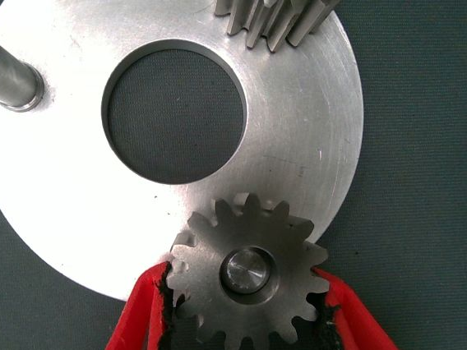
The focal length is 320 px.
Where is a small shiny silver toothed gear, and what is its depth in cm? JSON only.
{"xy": [242, 274], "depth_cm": 8.4}
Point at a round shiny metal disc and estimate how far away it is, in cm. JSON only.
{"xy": [100, 222], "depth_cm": 10.7}
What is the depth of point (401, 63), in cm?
12.0
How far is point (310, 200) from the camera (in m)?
0.111
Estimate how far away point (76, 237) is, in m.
0.107
